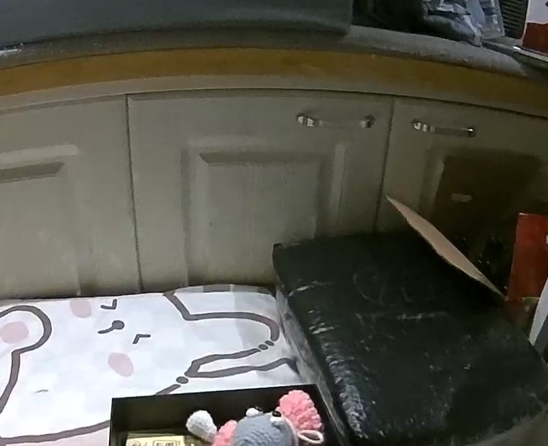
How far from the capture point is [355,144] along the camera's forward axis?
26.47 inches

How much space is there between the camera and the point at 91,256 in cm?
66.6

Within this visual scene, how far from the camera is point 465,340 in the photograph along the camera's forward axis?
0.49m

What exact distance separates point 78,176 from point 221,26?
0.27 meters

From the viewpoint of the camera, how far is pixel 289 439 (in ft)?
1.21

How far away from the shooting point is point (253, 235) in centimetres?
70.3

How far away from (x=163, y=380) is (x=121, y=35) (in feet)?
1.31

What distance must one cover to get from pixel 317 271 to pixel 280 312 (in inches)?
2.87

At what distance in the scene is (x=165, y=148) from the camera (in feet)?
2.05

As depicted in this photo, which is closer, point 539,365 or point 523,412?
point 523,412

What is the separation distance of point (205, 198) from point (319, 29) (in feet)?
0.88

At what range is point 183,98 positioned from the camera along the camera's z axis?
599mm

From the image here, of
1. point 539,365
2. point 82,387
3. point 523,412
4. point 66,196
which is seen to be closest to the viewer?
point 523,412

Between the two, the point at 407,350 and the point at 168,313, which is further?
the point at 168,313

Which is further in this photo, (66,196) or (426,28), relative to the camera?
(426,28)

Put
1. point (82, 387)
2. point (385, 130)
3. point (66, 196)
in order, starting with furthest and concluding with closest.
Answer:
point (385, 130)
point (66, 196)
point (82, 387)

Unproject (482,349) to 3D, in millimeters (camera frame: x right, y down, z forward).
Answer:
(225, 127, 484)

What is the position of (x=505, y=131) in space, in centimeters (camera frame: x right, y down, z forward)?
(34.9, -15.4, 69.4)

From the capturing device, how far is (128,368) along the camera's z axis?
21.63 inches

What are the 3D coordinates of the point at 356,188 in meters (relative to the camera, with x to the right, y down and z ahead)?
(0.117, -0.051, 0.702)

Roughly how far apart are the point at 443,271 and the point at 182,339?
34.8cm

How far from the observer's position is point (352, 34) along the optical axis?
0.57 m

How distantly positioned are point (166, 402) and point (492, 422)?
0.31 meters
